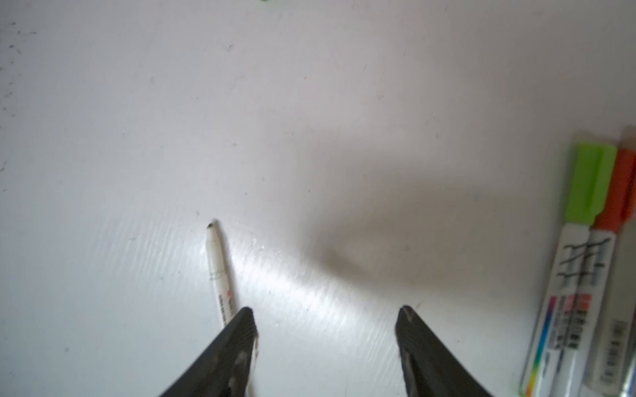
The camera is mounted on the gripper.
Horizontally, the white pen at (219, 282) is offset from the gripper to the left.
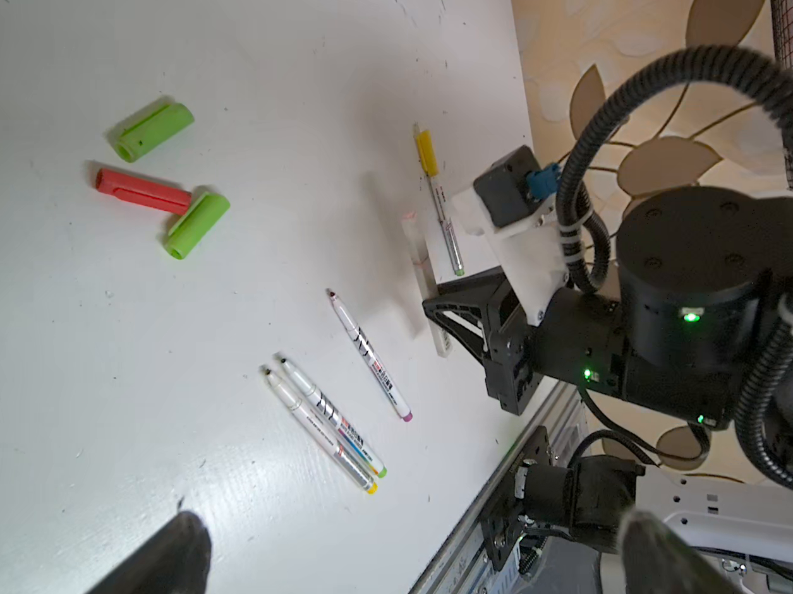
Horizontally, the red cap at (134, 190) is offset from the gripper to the left.
